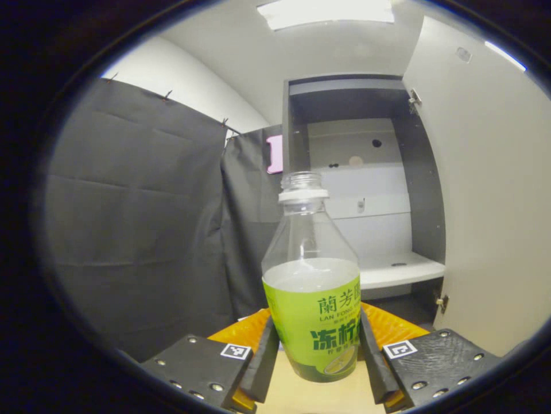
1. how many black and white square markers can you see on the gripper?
two of them
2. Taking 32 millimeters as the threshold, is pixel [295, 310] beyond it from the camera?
yes
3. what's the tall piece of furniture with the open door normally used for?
it's used for storing things on shelves behind a door.
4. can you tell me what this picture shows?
a gripper holds an uncapped clear plastic bottle with a green label, with an open cabinet and dark curtains in the background.
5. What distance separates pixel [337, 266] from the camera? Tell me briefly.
Close to 80 millimeters.
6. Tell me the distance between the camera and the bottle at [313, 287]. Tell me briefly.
Looks like 74 millimeters.
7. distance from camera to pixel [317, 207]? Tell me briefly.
Estimated at 95 millimeters.
